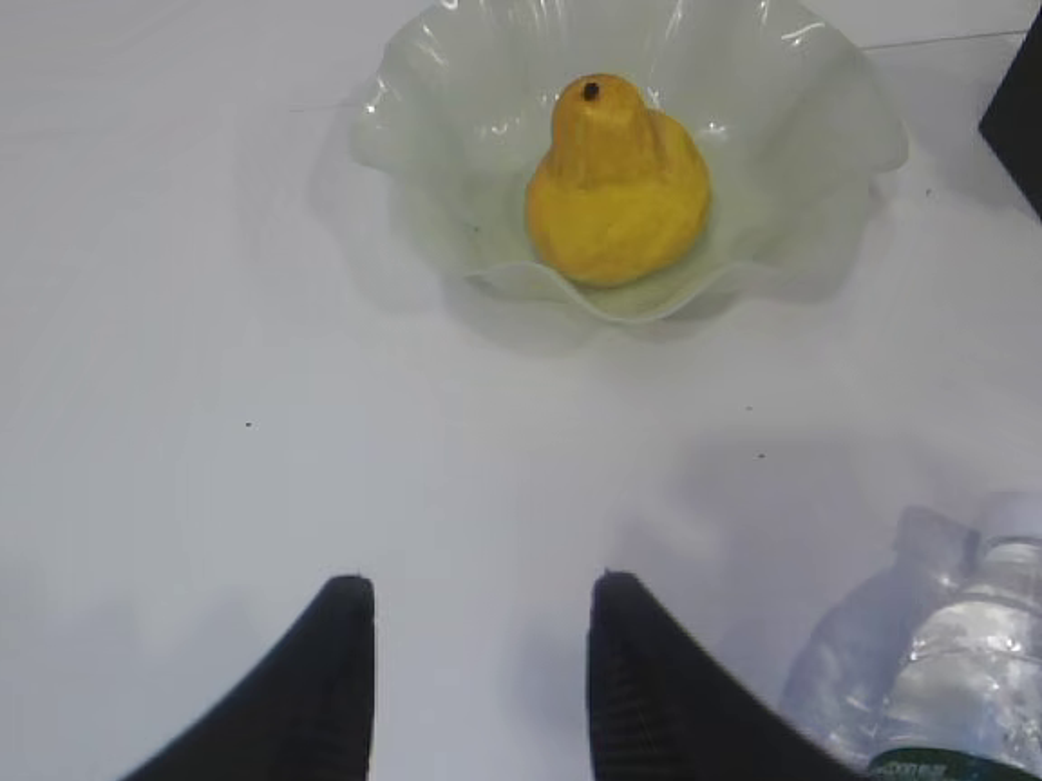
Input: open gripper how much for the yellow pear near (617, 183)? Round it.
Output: about 0.07 metres
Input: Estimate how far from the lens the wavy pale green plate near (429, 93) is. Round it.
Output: about 0.40 metres
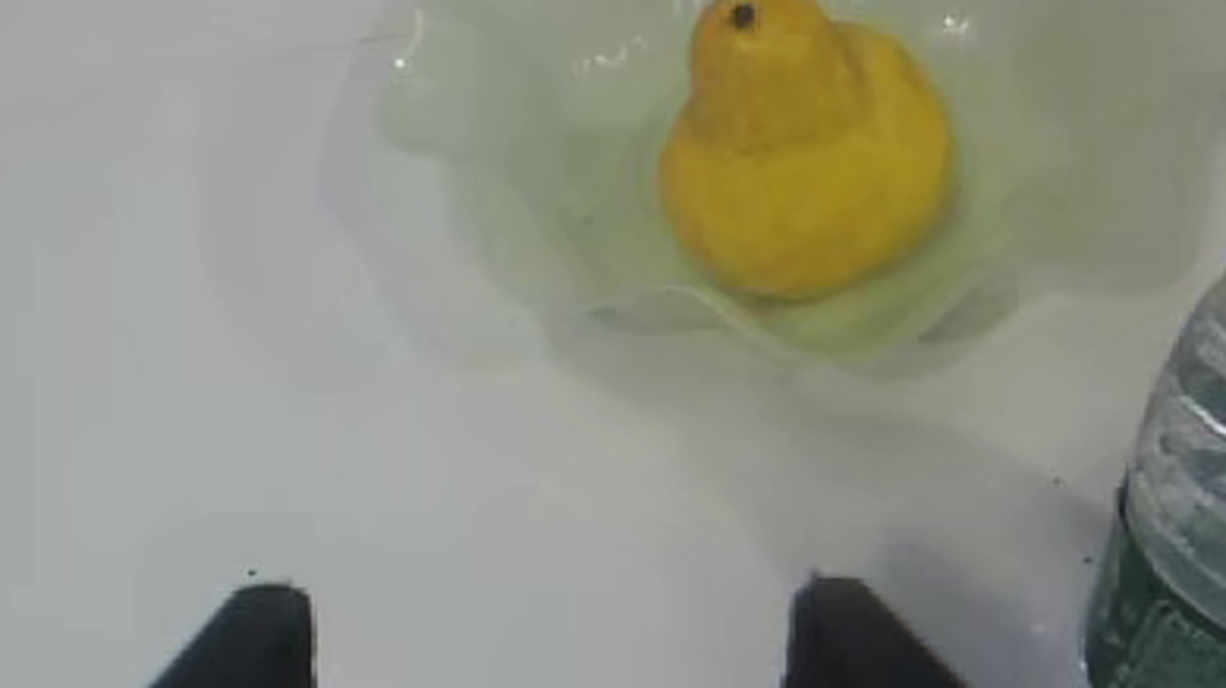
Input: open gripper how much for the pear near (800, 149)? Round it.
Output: about 0.07 metres
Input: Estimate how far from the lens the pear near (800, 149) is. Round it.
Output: about 0.37 metres
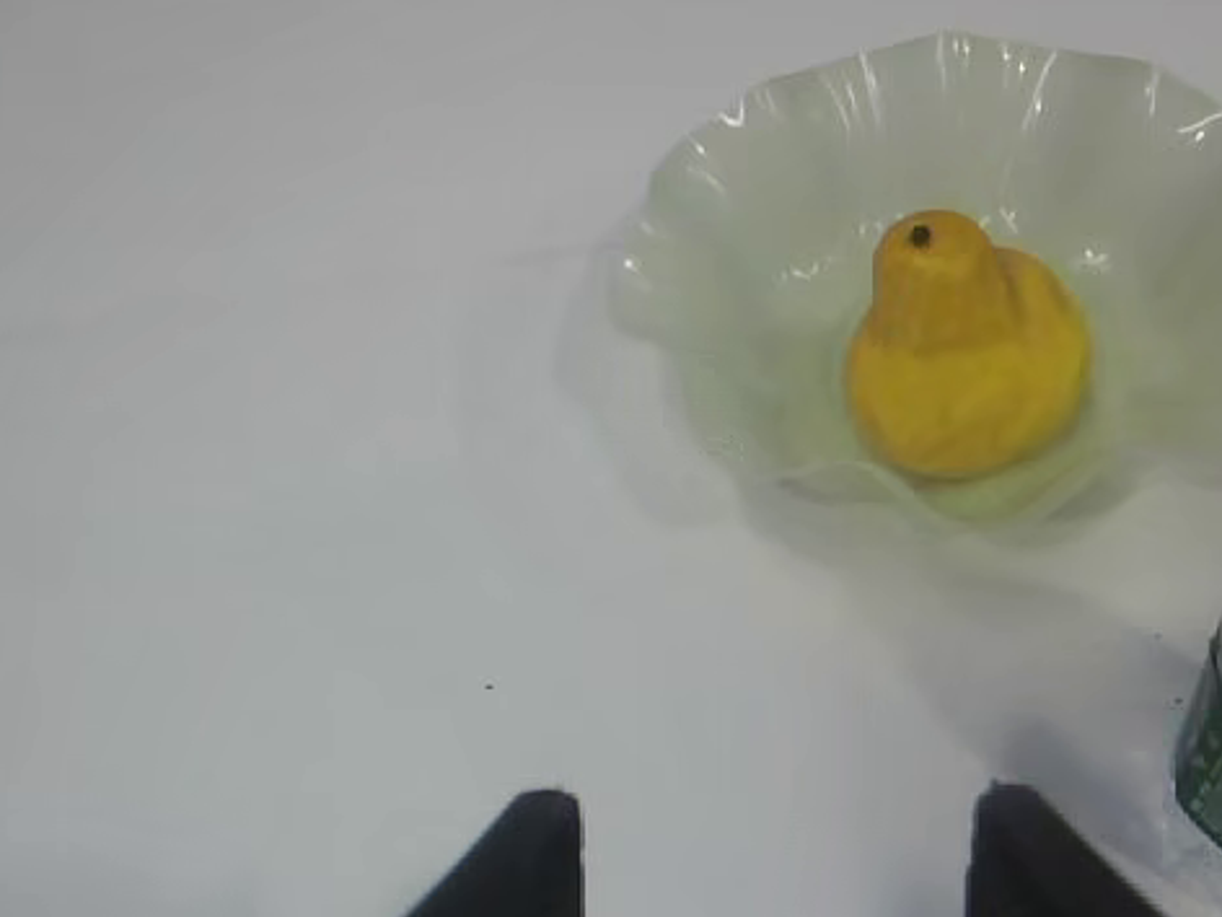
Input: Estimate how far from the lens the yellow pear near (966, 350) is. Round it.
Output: about 0.36 metres
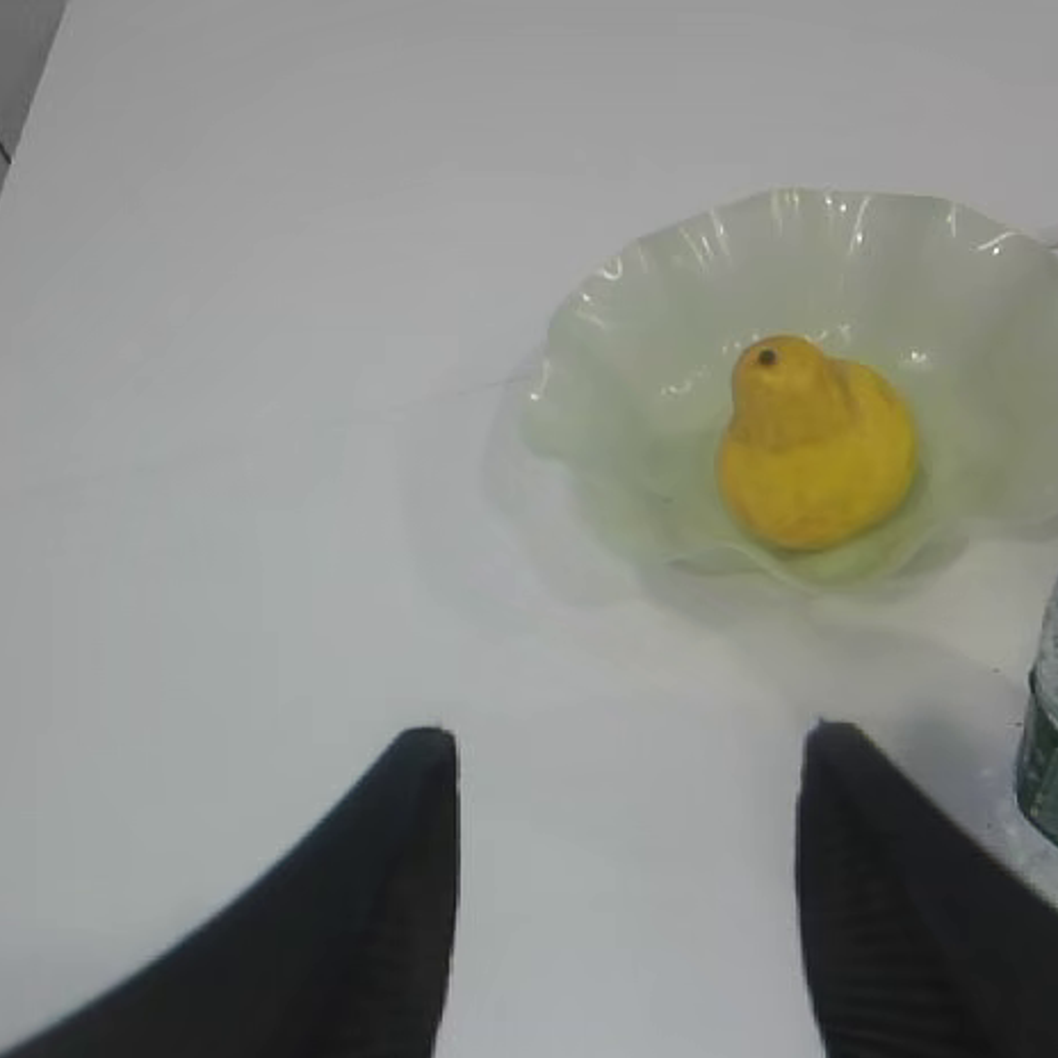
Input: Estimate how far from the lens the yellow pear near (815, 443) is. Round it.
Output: about 0.39 metres
